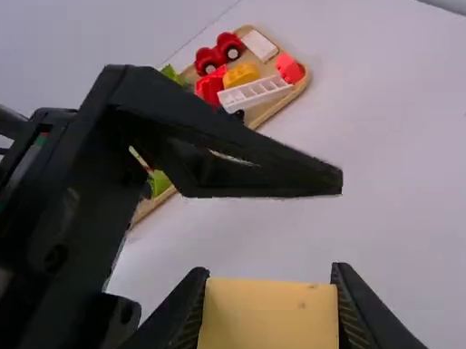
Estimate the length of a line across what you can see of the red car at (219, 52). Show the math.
True span ≈ 9.2 cm
Endpoints: (196, 68), (239, 39)
Span in the image = √((239 − 196)² + (68 − 39)²) = 52 px
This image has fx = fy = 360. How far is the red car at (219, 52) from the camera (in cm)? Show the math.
Distance from the camera = focal length × true span ÷ span in the image = 360 × 9.2 ÷ 52 = 63.7 cm
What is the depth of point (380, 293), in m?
0.29
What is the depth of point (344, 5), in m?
0.57
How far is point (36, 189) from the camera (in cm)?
10.0
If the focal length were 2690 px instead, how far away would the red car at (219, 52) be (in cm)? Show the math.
Distance from the camera = focal length × true span ÷ span in the image = 2690 × 9.2 ÷ 52 = 475.9 cm
